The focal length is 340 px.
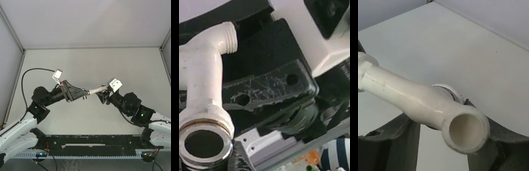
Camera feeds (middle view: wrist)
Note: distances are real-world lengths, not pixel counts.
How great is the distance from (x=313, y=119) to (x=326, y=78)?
5.8 cm

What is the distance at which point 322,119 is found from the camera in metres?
0.35

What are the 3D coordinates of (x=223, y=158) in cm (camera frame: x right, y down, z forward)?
(-1.4, 2.5, 11.4)

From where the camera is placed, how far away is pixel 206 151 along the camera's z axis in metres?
0.12

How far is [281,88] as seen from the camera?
0.21m

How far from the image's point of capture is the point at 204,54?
0.614 ft

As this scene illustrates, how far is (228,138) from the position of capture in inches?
4.81

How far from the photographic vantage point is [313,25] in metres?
0.24

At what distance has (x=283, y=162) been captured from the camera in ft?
2.87

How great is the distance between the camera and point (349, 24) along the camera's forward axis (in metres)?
0.23

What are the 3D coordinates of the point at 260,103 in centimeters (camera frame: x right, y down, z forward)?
(-0.3, 1.1, 20.9)

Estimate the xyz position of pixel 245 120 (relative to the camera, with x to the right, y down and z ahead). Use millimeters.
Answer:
(-13, 23, 224)

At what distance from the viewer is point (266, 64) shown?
23.6 cm
